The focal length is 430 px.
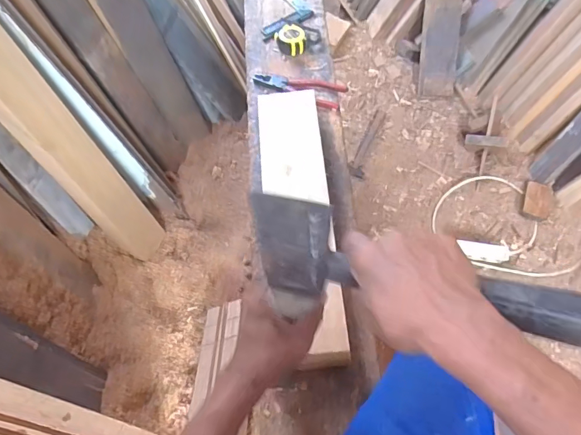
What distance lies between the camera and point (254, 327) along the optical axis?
1.458 feet

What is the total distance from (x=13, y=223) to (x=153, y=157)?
1.583 feet

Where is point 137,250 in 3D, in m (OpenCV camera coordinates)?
(-0.412, 0.089, 1.158)

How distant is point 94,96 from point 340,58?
3.112 feet

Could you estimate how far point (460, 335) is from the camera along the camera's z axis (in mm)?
300

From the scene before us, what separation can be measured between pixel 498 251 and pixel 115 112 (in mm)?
1140

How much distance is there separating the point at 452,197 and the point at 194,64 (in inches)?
36.45

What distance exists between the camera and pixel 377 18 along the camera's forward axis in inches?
66.16

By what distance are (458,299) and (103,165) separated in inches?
37.38

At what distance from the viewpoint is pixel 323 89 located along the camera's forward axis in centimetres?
87.3

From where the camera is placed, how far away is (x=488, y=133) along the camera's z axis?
144.7 cm

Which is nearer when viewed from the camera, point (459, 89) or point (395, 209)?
point (395, 209)

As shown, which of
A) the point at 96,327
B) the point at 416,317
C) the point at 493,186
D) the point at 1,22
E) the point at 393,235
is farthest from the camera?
the point at 493,186

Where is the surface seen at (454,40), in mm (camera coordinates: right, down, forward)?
(576, -622, 1511)

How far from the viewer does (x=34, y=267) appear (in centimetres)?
85.9

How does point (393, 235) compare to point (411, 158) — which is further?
point (411, 158)

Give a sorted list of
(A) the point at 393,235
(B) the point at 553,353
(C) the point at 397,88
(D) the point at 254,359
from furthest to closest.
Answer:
(C) the point at 397,88
(B) the point at 553,353
(D) the point at 254,359
(A) the point at 393,235

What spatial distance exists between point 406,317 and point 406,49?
1539mm

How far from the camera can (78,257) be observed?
3.395 ft

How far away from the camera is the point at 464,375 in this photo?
0.29 meters

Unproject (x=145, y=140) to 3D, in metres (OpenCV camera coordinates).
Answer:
(-0.415, -0.220, 1.230)

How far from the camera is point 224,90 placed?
4.704ft
